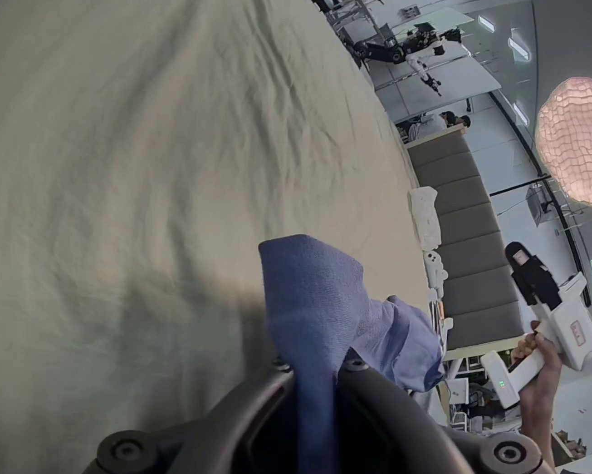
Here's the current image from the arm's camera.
how far the surface at (499, 106) from the surface at (492, 175)
Use m. Number only. 2.755
how far the surface at (405, 237) from the surface at (161, 183)
Use m. Number only. 0.613
how far the surface at (442, 246) from the surface at (200, 170)
Use m. Number only. 1.194
Could you estimate how far the surface at (200, 170) is from the camera (m)? Number only. 0.149
Which one is closer to the lens, the surface at (161, 183) or the surface at (444, 96), in this image? surface at (161, 183)
Is the distance from the camera to the surface at (499, 106) smaller than the distance from the camera to the surface at (442, 246)? (yes/no) No
Give me the range from the camera to the surface at (492, 175). Use m. Number only. 5.483
